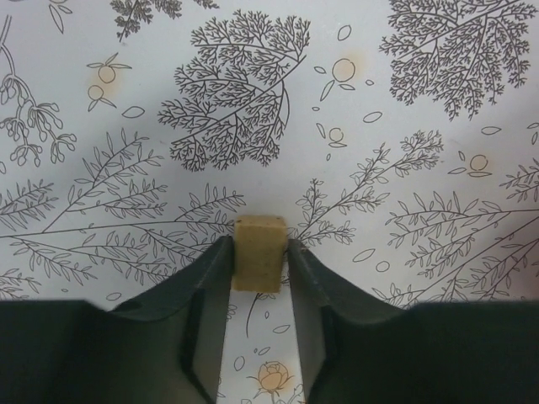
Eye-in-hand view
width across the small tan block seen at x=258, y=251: 0.8 in
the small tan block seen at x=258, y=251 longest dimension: 1.4 in
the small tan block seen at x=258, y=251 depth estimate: 5.6 in
